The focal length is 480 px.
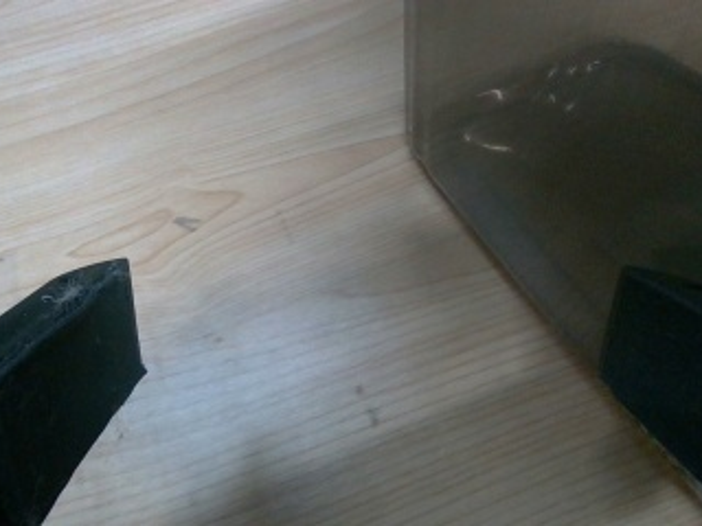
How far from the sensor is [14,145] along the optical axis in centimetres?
18.5

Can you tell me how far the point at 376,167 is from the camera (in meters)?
0.18

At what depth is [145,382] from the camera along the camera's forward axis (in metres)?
0.14

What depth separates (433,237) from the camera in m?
0.16

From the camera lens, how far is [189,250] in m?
0.16

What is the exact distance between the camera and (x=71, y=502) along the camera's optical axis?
0.391 ft

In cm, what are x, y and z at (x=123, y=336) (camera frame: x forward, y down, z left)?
(7.9, 1.3, 3.9)

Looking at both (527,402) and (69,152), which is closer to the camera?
(527,402)

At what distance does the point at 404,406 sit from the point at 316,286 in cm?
4.5

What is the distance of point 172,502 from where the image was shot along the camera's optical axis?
0.12m

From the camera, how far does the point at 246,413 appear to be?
13.1cm

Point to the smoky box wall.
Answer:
(608, 143)

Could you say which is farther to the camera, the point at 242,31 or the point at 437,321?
the point at 242,31

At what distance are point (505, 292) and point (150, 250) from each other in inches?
4.59

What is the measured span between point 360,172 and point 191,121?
7.4 cm

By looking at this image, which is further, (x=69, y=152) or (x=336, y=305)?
(x=69, y=152)

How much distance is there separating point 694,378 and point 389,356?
3.10 inches

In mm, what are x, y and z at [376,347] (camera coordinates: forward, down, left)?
(140, 25, -7)
